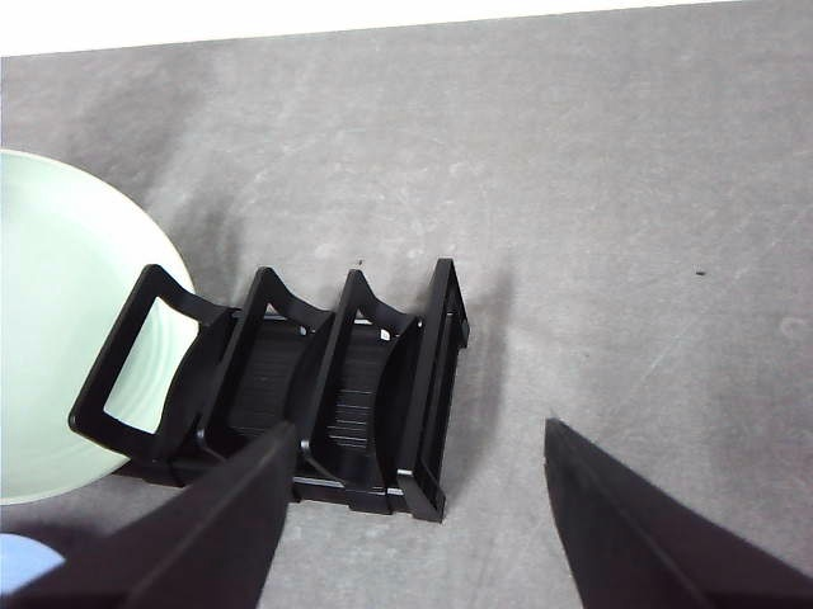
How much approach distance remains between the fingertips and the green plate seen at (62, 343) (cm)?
22.7 centimeters ahead.
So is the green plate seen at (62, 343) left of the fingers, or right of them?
Left.
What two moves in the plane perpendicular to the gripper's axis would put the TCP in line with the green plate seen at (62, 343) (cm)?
Move the gripper 22.4 centimeters left and 8.4 centimeters down.
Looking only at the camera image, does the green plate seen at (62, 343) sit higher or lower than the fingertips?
In the camera image, the green plate seen at (62, 343) appears higher than the fingertips.
